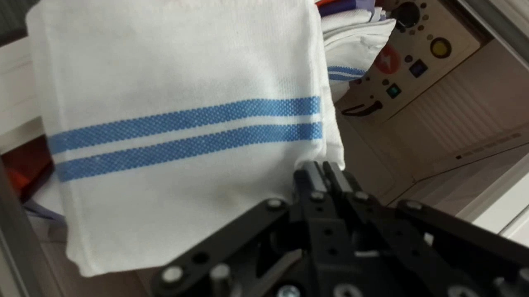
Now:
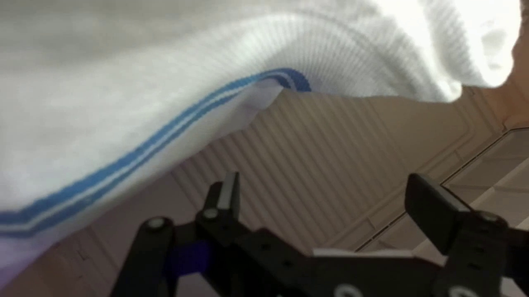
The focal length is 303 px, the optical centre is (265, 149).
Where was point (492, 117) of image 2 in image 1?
[404, 175]
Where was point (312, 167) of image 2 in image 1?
hidden
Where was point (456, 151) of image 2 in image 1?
[384, 197]
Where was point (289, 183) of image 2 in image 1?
hidden
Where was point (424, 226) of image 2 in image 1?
on the gripper
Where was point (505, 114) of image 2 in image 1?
[412, 173]
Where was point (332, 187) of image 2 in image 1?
hidden
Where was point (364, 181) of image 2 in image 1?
hidden
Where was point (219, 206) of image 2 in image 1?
on the gripper
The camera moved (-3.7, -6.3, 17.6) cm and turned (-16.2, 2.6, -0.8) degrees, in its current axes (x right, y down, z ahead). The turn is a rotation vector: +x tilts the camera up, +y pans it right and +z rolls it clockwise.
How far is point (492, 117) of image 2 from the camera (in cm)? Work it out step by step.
Same point in image 1: (404, 175)
Lens distortion: small
Without the rotation = (404, 175) rotated by (16.2, -2.6, 0.8) degrees = (390, 91)
Shift in x = 390 - 492 = -102 px
Pixels from centre = 390 - 265 = 125 px
Depth = (focal length × move right - pixels from centre × move ahead) / shift = (303 × (-3.7) - 125 × 17.6) / (-102) = (-1121.1 - 2200) / (-102) = -3321.1 / (-102) = 32.6 cm
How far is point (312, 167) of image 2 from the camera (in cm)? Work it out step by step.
Same point in image 1: hidden, so can't triangulate
Depth ≈ 32.4 cm
